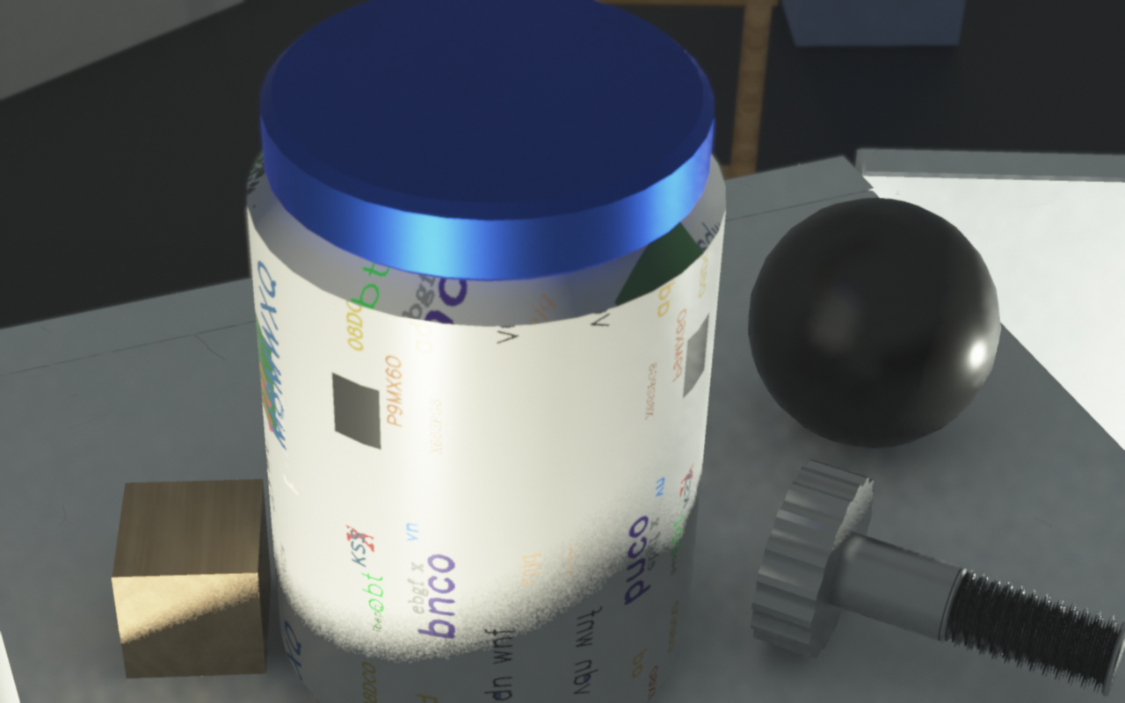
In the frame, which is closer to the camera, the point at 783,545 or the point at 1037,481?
the point at 783,545

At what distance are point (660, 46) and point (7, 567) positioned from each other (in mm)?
184

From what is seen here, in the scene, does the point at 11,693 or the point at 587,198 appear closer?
the point at 587,198

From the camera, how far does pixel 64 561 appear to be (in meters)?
0.43

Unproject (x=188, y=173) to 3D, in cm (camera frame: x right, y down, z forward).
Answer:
(-57.5, -27.4, 313.3)

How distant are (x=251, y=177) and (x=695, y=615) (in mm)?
138

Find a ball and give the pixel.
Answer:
[874, 322]

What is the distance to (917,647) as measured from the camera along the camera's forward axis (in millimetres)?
422

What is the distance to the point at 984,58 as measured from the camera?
11.465ft

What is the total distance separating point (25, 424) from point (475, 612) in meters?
0.15

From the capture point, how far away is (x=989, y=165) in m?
0.57

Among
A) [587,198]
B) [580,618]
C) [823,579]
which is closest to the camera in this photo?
[587,198]

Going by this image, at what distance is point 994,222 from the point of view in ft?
1.90

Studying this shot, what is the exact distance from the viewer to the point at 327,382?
342 millimetres

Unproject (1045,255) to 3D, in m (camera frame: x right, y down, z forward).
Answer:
(0.139, -0.028, 0.584)

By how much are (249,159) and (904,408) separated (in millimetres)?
2802

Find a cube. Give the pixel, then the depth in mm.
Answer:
(192, 578), 393 mm

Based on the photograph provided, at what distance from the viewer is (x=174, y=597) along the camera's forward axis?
0.40m

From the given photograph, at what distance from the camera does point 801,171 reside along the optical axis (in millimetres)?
566
